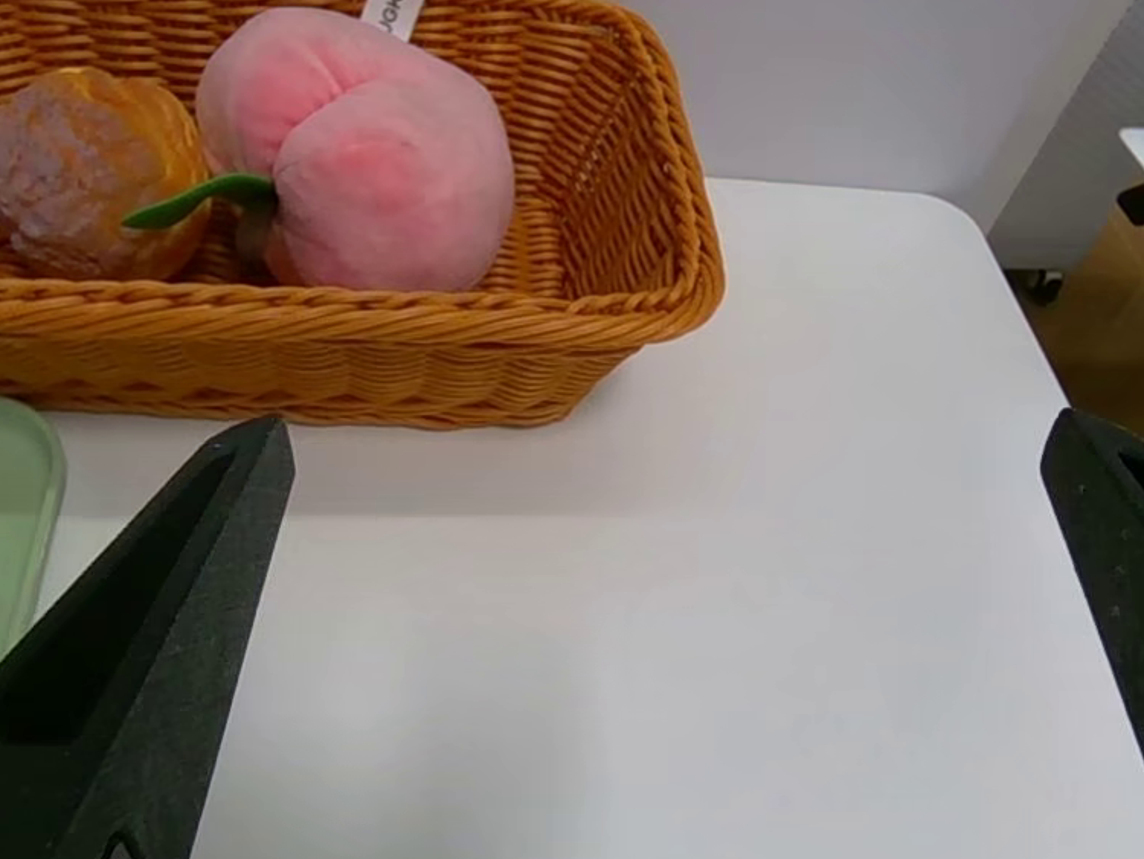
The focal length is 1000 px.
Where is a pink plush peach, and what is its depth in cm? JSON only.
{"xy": [343, 115], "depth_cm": 32.2}
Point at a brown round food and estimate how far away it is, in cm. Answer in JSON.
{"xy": [86, 145], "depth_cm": 32.0}
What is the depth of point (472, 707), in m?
0.314
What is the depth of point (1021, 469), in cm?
41.9
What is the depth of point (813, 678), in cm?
34.0
